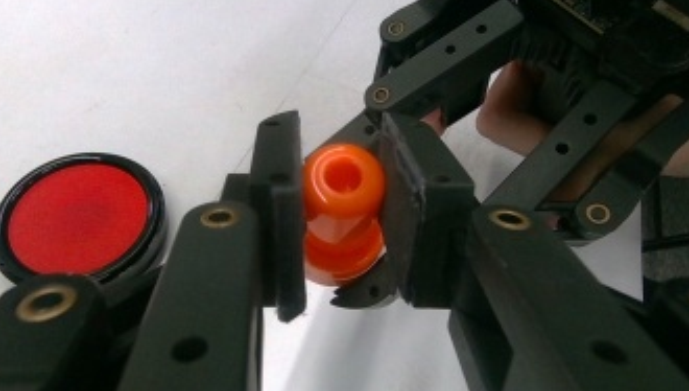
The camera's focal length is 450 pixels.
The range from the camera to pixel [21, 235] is 7 inches.
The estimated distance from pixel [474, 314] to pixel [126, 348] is 2 inches.
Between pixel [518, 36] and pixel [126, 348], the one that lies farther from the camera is pixel [518, 36].
